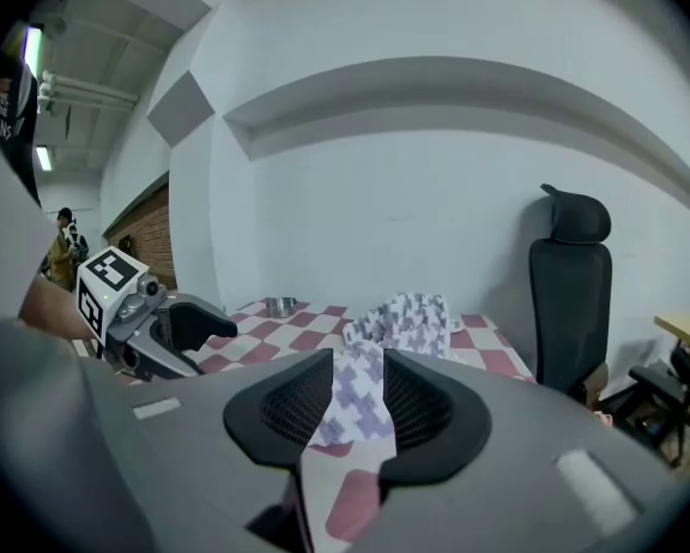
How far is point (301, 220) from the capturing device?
2.066ft

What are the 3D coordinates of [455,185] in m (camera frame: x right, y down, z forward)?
(0.332, -0.270, 0.447)

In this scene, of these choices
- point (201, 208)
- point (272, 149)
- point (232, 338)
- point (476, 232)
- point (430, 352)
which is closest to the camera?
point (430, 352)

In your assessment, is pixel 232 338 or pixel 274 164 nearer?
pixel 232 338

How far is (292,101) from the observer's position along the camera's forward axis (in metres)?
0.46

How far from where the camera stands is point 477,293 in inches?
19.81

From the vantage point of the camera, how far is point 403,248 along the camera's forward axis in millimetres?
545

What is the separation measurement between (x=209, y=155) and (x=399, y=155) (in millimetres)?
661

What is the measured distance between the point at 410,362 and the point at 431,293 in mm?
525

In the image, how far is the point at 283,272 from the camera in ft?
2.34

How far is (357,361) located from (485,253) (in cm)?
50.1

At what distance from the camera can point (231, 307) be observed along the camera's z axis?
0.65 m

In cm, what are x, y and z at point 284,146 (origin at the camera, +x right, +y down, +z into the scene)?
(-23.8, -49.1, 57.9)

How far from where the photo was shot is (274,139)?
58.2cm

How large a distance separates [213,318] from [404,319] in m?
0.34

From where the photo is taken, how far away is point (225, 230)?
597 millimetres

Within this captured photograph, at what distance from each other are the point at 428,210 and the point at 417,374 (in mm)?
532

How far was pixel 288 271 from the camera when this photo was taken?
0.70m

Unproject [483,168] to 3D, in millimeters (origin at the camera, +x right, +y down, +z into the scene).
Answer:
(418, -321, 404)

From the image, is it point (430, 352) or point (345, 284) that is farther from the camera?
point (345, 284)

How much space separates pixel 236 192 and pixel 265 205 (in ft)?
0.42

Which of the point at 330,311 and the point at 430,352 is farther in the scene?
the point at 330,311

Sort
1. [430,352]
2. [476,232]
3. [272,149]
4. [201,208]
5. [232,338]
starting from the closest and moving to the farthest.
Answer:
1. [430,352]
2. [232,338]
3. [476,232]
4. [201,208]
5. [272,149]
